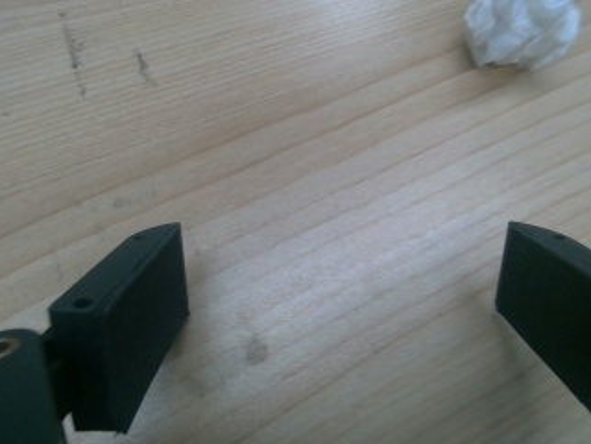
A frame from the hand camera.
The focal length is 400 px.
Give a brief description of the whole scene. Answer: Two dark gripper fingers reach in from the lower left and right over a pale wooden surface. A crumpled white ball lies near the top right corner. The surface has a few dark scuffs at the upper left and a faint stain between the fingers.
Please tell me the depth of the paper ball at (523, 32) as seen from the camera. A rough figure will do. Spell it out. Answer: Twelve centimetres
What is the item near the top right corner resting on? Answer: It is resting on a light wooden surface.
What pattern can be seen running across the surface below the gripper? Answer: Diagonal wood-grain lines run across it.
For this image, determine the depth of the spot at (455, 280). A rough figure will do. Spell it out. Answer: Twelve centimetres
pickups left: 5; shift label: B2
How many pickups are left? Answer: 5 pickups
